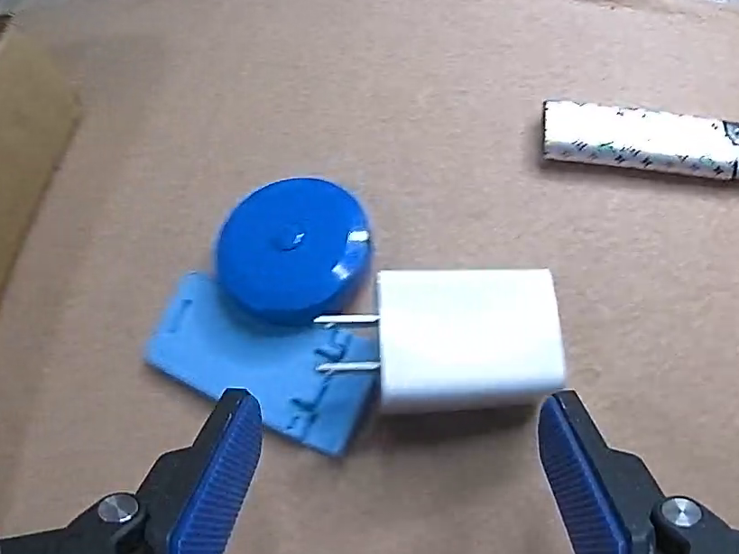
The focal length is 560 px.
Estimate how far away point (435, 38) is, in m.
0.21
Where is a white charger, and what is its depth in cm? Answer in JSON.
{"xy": [463, 337], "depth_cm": 13.4}
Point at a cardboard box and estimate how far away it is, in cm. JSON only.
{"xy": [1, 124], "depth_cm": 17.9}
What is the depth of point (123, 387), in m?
0.17
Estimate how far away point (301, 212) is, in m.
0.17
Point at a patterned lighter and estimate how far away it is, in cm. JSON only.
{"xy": [583, 133], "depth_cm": 17.2}
